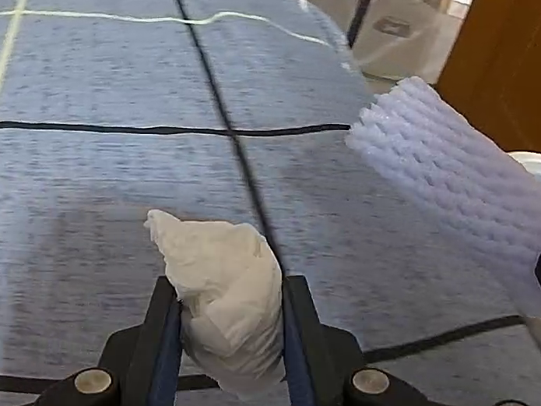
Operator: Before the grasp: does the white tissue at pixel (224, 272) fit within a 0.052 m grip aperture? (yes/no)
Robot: Yes.
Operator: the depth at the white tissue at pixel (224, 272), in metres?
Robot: 0.105 m from the camera.
